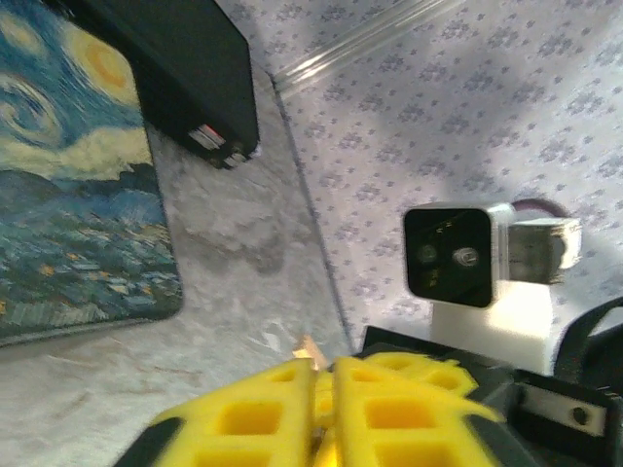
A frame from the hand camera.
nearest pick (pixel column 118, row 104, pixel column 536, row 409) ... Pixel column 536, row 409.
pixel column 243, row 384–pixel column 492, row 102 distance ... 70 centimetres.
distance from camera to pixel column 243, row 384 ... 8 centimetres.
